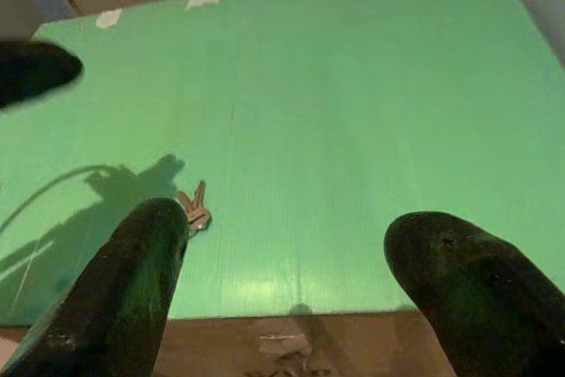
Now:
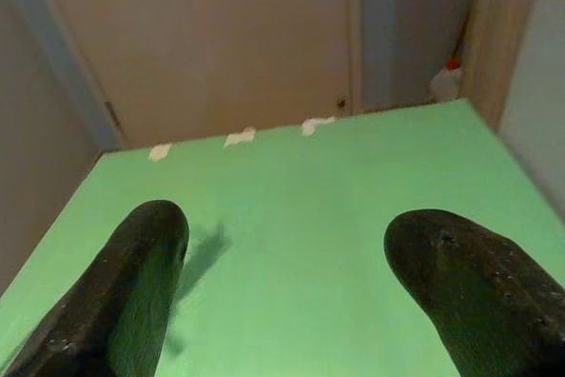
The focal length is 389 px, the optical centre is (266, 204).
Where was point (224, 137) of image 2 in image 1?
out of view
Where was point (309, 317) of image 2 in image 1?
[281, 197]
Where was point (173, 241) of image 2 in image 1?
on the gripper
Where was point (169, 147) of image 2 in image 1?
[120, 12]
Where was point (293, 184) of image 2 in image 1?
[265, 51]
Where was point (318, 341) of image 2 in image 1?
[290, 222]
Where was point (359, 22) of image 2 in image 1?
out of view
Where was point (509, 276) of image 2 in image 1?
on the gripper
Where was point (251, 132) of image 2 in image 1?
out of view
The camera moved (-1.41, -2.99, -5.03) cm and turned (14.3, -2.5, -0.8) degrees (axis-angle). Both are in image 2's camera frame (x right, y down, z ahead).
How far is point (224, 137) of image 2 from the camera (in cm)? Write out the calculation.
In image 1: out of view, so can't triangulate
Depth ~ 61.8 cm
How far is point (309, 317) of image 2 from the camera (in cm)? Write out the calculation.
In image 1: (281, 197)
Lens distortion: small
Without the rotation = (281, 197) rotated by (-14.3, 2.5, 0.8) degrees = (298, 296)
Disparity in y = 296 - 317 = -21 px
Pixels from centre = 296 - 204 = 92 px
Depth = (focal length * move down - pixels from centre * move ahead) / disparity = (389 * (-2.99) - 92 * (-5.03)) / (-21) = (-1163.11 - (-462.76)) / (-21) = -700.35 / (-21) = 33.4 cm
